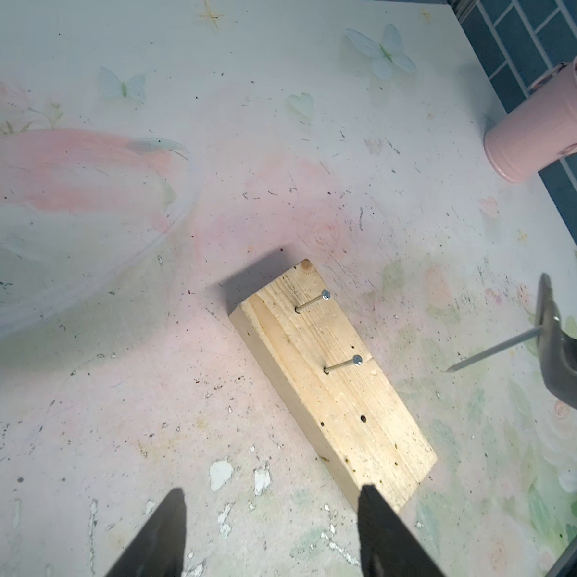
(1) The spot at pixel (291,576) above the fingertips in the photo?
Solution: no
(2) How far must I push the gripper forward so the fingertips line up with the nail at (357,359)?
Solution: 6.0 inches
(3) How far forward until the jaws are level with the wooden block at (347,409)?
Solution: 5.4 inches
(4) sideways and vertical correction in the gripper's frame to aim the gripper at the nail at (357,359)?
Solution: right: 2.7 inches and down: 2.5 inches
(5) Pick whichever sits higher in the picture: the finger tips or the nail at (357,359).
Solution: the nail at (357,359)
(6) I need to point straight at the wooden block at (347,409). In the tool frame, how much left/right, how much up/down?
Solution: right: 2.4 inches and down: 3.9 inches
